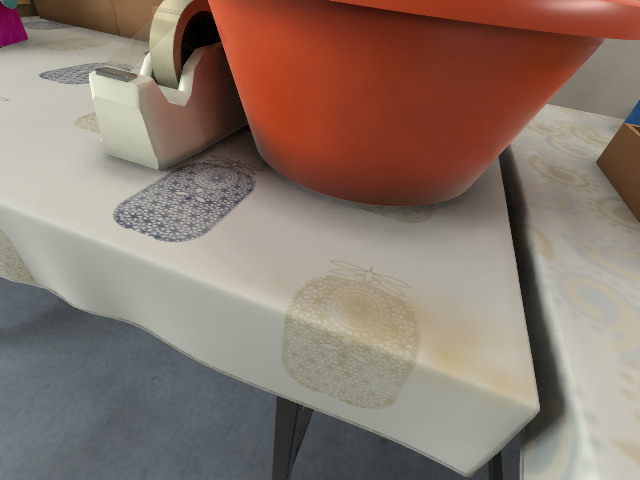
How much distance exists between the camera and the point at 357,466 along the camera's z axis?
76.7cm

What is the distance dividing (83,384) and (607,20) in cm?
111.6

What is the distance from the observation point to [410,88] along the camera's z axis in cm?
18.2

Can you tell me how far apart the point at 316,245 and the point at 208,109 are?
0.179 metres

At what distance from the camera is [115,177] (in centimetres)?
26.1

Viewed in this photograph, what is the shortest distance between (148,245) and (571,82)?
79.65 inches

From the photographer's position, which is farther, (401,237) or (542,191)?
(542,191)

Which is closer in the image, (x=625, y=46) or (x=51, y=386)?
(x=51, y=386)

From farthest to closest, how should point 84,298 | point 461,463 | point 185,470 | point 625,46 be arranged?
1. point 625,46
2. point 185,470
3. point 84,298
4. point 461,463

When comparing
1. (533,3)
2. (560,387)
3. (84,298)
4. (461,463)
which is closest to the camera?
(533,3)

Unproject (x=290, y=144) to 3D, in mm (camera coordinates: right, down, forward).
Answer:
(-22, -72, 247)

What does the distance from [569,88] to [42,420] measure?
232.6cm

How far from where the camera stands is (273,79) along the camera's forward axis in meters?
0.211

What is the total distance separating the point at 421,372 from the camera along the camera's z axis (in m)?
0.167

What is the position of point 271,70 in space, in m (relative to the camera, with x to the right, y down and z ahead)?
(-0.031, -0.107, 0.207)

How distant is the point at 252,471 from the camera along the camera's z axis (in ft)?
2.418

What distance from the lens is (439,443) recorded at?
200 millimetres

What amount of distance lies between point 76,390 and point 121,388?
0.106 metres

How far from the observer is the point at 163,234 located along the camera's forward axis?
0.216 metres

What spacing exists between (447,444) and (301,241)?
6.09 inches

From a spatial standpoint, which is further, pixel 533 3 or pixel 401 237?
pixel 401 237

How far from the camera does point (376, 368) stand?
0.179 metres

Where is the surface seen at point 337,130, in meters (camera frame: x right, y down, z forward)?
(0.012, -0.072, 0.215)
